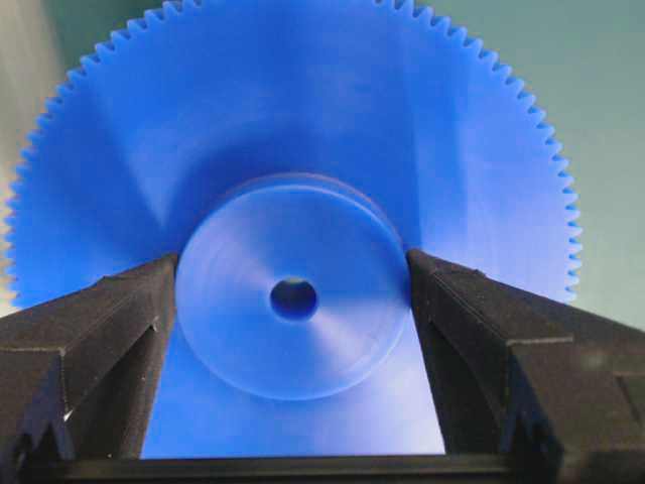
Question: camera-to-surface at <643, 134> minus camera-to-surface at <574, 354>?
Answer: It's 16.6 centimetres farther away.

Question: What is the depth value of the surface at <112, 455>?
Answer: I'd say 12.3 centimetres.

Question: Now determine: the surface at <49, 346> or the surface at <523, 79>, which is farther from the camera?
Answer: The surface at <523, 79> is deeper.

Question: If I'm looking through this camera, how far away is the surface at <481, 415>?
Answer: That's 12.6 centimetres.

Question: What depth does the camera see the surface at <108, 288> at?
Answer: The surface at <108, 288> sits about 13.2 centimetres away.

